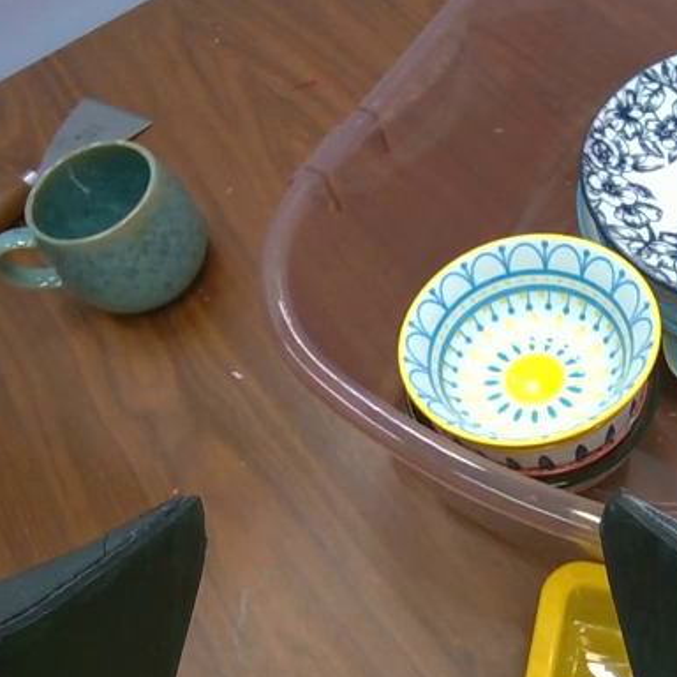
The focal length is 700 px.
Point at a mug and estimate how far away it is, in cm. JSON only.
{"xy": [120, 231], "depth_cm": 43.4}
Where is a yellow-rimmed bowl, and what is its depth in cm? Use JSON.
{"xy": [528, 346], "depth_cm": 37.6}
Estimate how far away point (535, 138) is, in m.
0.521
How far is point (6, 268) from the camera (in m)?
0.480
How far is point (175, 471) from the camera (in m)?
0.447
